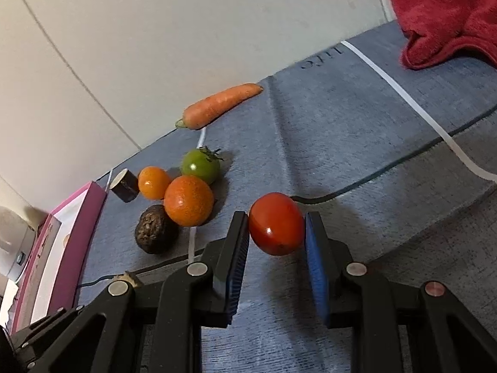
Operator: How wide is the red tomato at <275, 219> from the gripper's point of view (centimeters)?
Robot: About 2.5 cm.
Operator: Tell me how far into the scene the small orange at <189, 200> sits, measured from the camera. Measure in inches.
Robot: Close to 7.0 in.
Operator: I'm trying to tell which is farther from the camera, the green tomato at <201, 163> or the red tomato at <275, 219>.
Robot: The green tomato.
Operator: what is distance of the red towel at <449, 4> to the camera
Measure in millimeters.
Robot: Estimated at 181 mm.
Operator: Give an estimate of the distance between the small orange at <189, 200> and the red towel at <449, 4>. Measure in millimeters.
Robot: Best guess: 282 mm.
